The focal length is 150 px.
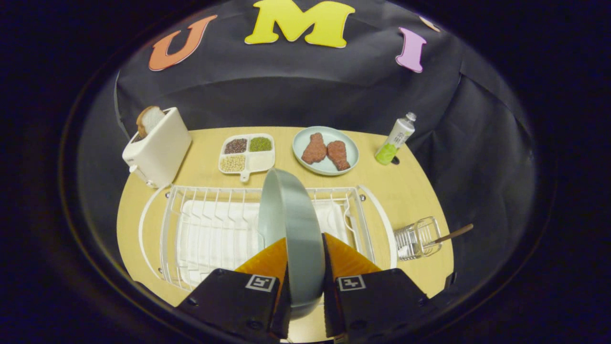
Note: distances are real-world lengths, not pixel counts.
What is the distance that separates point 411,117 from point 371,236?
37.5 cm

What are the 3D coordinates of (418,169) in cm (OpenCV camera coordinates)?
(45.0, -2.9, 51.9)

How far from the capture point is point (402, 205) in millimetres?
386

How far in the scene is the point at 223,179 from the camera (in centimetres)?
36.0

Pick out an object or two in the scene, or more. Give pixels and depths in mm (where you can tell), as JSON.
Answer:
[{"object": "white wire dish rack", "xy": [191, 224]}, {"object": "white toaster", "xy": [160, 148]}, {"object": "green-and-white bottle", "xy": [395, 139], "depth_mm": 395}, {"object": "wooden-handled spoon", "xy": [453, 234]}, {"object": "pale grey-green plate", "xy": [291, 224]}, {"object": "wooden table", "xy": [410, 186], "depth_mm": 445}]

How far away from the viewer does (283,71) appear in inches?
16.30

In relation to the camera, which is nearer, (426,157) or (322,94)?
(322,94)

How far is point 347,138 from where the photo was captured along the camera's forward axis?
50.9 centimetres

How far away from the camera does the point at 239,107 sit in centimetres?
50.6

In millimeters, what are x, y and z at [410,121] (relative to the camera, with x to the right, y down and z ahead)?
(279, -171, 332)

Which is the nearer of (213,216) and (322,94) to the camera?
(213,216)

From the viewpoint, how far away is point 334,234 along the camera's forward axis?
0.302 m

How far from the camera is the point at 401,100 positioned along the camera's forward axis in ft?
1.821

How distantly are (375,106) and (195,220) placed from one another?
31.83 inches

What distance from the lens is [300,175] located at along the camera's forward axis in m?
0.412

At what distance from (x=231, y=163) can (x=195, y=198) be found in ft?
0.503

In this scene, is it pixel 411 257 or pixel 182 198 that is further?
pixel 182 198
